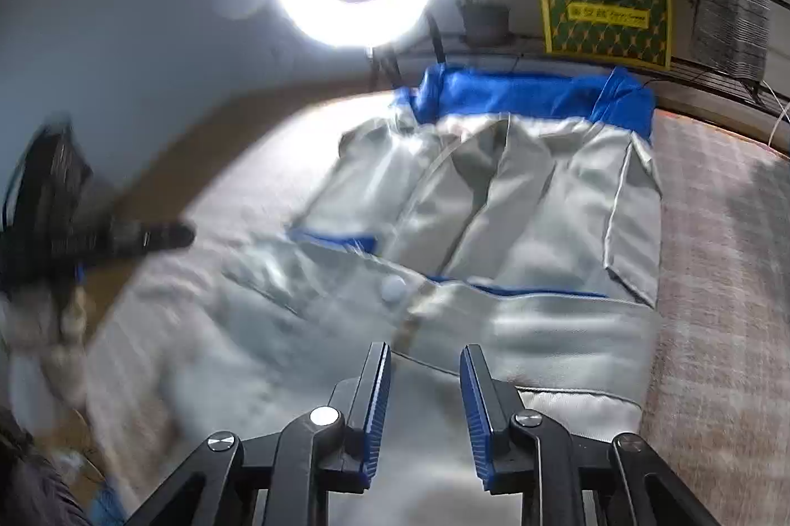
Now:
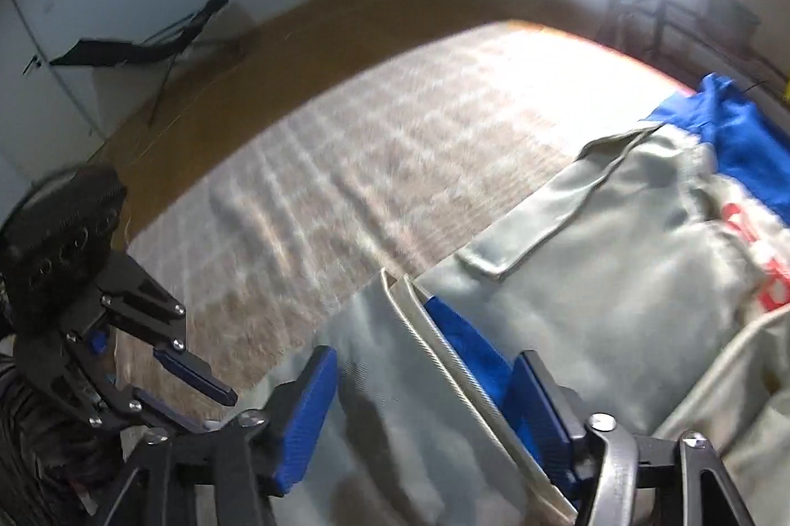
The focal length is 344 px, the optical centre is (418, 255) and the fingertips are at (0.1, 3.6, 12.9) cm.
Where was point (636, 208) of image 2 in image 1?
[365, 155]
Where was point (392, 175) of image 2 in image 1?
[247, 221]
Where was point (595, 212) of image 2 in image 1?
[345, 170]
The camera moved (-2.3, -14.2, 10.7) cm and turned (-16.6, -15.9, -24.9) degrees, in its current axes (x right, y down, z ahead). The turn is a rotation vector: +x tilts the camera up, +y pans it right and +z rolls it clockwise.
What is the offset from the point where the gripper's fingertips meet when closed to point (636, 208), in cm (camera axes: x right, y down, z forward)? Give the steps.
In image 1: (365, 155)
Lens distortion: noticeable, but triangulation still works here
Corrected for the turn = (365, 155) rotated by (16.6, 15.9, 24.9) degrees = (537, 40)
Parallax in y = 40 − 208 = -168 px
Pixels from centre = 40 − 255 = -215 px
Depth = (focal length × move down − pixels from centre × move ahead) ÷ parallax = (344 × (-14.2) − (-215) × 10.7) ÷ (-168) = (-4884.8 − (-2300.5)) ÷ (-168) = -2584.3 ÷ (-168) = 15.4 cm
Right of the camera ≈ 11.5 cm
Down from the camera ≈ -2.5 cm
Offset = (right, down, depth) − fingertips = (11.5, -2.5, 15.4) − (0.1, 3.6, 12.9) = (11.4, -6.1, 2.5) cm
Is that point where the fingertips would close? no
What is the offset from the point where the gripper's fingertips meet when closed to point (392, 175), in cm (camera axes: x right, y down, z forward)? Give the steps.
In image 1: (247, 221)
Lens distortion: too large to triangulate
Depth by eye ≈ 26.5 cm
Right of the camera ≈ -2.1 cm
Down from the camera ≈ -6.3 cm
Offset = (right, down, depth) − fingertips = (-2.1, -6.3, 26.5) − (0.1, 3.6, 12.9) = (-2.2, -9.9, 13.6) cm
Is that point where the fingertips would close? no
